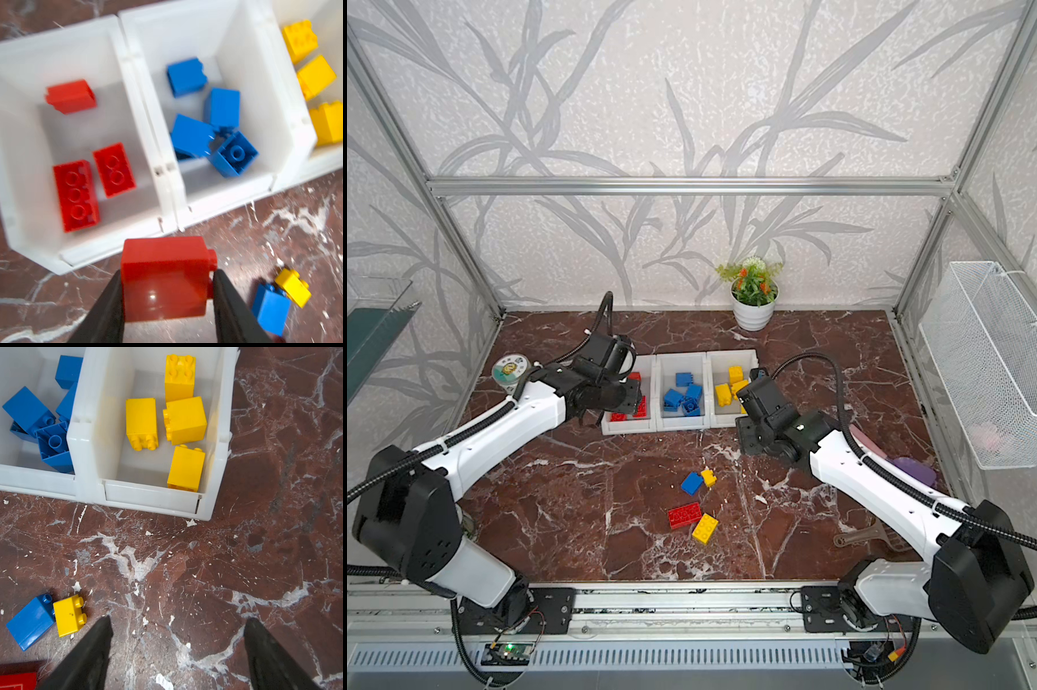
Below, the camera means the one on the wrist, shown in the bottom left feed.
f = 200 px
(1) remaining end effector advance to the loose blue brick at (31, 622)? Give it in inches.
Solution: I'd say 2.9 inches.
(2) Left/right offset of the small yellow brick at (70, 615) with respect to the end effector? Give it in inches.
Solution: Should be 4.1 inches to the left.
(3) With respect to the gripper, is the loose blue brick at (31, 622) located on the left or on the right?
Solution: I'm going with left.
